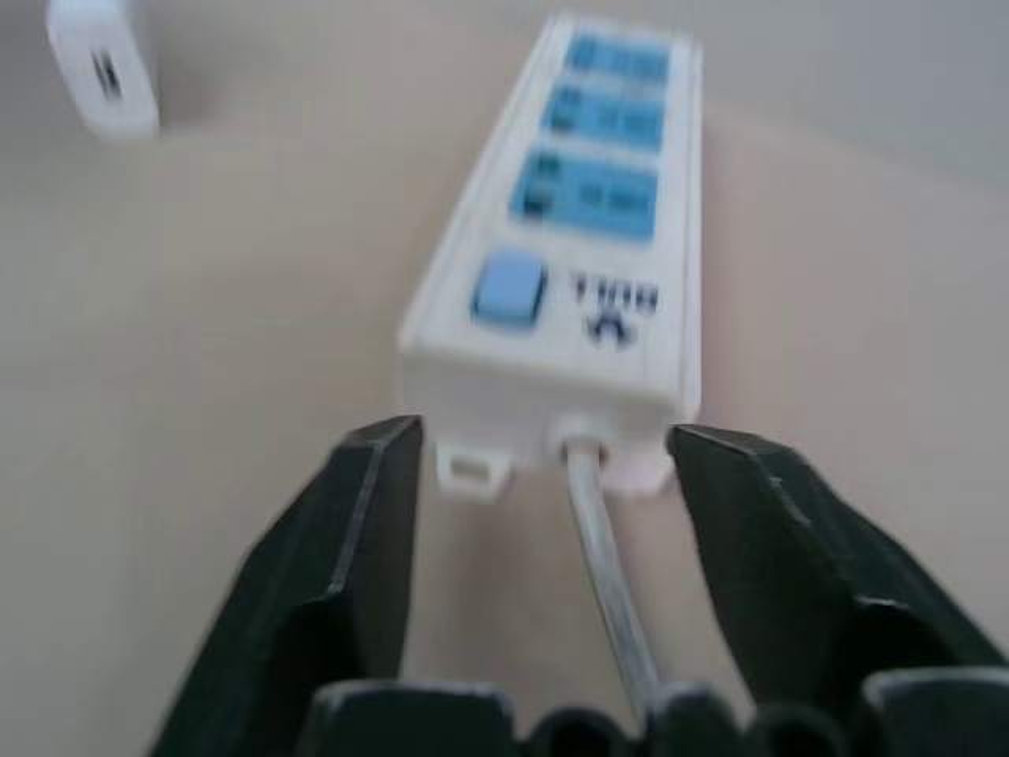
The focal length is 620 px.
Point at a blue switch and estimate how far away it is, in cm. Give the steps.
Location: (508, 290)
Edges: (478, 280), (541, 297)
Span in pixels = sqrt((541 - 478)^2 + (297 - 280)^2) = 65 px
Actual span ≈ 1.3 cm
Depth = focal length * actual span / span in pixels = 620 * 1.3 / 65 = 12.4 cm
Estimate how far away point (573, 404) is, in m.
0.124
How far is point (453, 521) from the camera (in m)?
0.141
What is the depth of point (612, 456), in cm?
13.2
